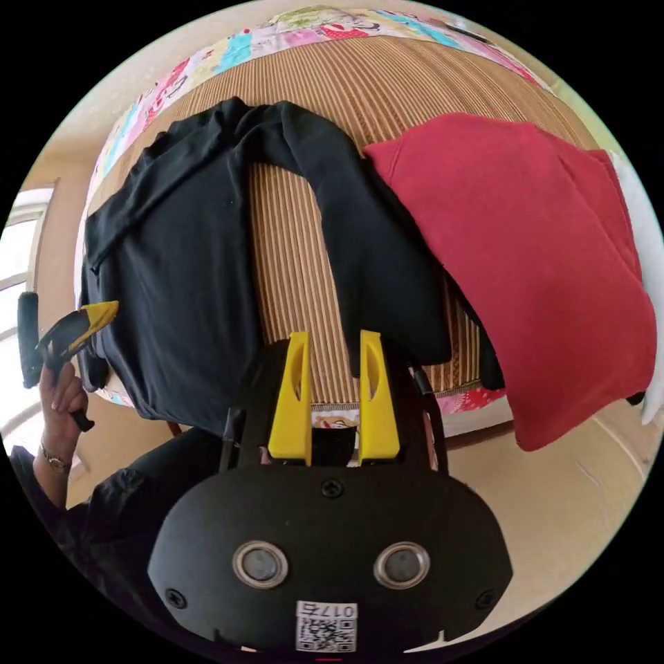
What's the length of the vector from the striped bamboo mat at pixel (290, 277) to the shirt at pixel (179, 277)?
18.4 centimeters

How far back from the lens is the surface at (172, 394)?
28.4 centimeters

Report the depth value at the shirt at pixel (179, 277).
23.4 centimeters

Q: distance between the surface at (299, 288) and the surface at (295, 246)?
5.3 centimeters

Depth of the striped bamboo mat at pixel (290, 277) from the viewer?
22.9 centimeters

